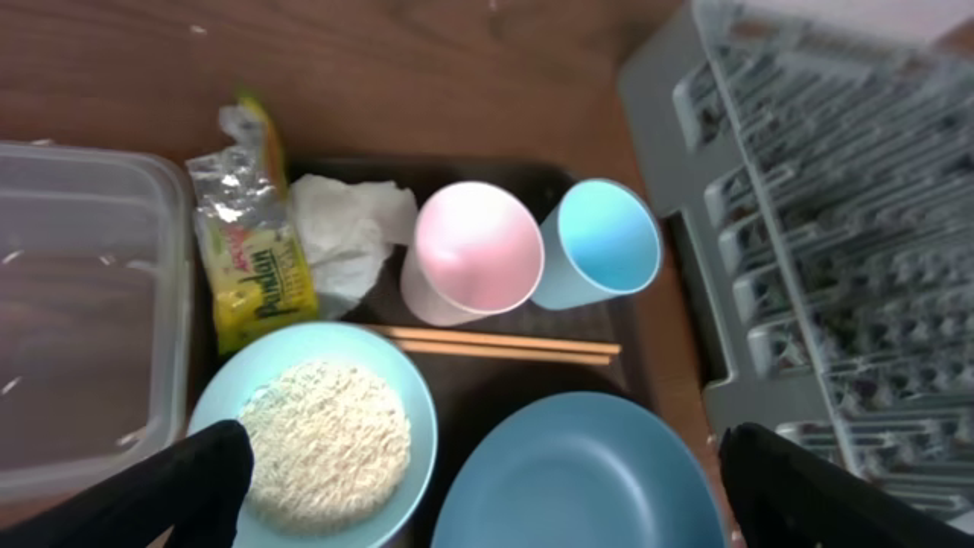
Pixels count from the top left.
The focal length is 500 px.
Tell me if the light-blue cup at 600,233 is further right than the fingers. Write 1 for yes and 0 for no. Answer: 1
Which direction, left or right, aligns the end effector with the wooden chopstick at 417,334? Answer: Left for the wooden chopstick at 417,334.
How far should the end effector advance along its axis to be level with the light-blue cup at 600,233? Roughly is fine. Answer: Estimated 10 inches.
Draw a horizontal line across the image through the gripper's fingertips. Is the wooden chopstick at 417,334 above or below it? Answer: In the image, the wooden chopstick at 417,334 is above the gripper's fingertips.
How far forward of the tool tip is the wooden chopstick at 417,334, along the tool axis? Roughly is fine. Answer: About 8 inches.
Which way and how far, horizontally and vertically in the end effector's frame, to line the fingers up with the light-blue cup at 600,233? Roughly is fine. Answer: The sideways and vertical offset from the gripper's axis to the light-blue cup at 600,233 is 3 inches right and 2 inches down.
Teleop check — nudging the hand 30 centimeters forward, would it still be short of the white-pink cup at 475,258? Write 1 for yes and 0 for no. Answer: 0
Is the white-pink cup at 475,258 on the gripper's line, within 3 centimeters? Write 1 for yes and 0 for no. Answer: 0
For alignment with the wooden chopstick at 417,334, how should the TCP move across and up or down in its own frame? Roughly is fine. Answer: It's 2 inches left and 4 inches down in the gripper's frame.
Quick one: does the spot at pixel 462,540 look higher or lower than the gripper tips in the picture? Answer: The spot at pixel 462,540 is lower in the picture.
